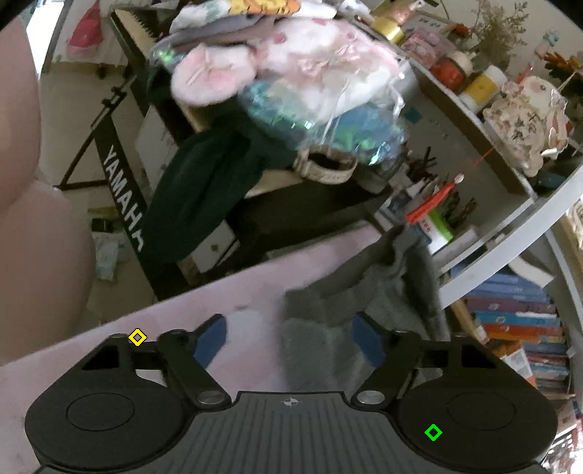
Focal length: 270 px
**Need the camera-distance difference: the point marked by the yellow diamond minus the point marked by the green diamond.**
9.5 cm

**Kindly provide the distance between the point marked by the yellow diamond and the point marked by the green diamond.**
15.6 cm

